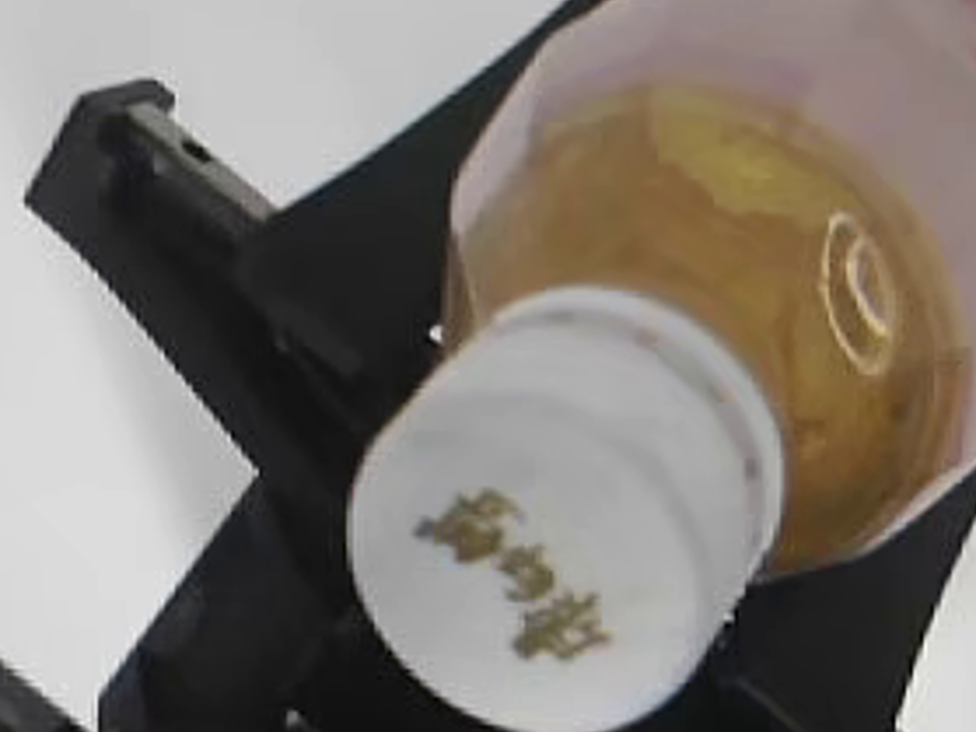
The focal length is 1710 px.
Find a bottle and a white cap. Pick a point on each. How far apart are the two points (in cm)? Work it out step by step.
Bottle: at (767, 204), depth ~ 16.8 cm
White cap: at (564, 513), depth ~ 13.9 cm
Gap in the image plane ~ 3.7 cm
Depth gap = 16.8 - 13.9 = 2.9 cm
Distance = sqrt(gap in the image plane**2 + depth gap**2) = sqrt(3.7**2 + 2.9**2) = 4.7 cm
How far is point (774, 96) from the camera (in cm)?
17.2
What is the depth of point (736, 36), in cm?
17.8
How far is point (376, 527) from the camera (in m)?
0.144
